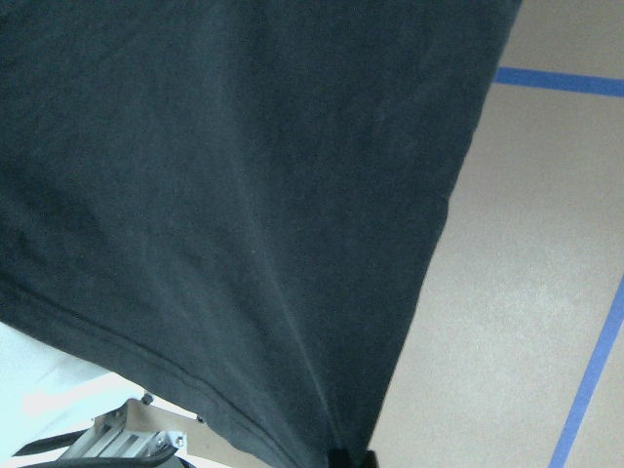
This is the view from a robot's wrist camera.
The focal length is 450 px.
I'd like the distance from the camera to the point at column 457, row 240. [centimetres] 31.9 centimetres.
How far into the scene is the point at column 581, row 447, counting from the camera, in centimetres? 33.7 centimetres.
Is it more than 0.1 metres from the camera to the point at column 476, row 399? Yep.
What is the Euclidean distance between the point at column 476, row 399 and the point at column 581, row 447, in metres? 0.082 metres.
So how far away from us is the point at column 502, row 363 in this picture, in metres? 0.336 metres.
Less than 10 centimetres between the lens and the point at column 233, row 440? Nope.
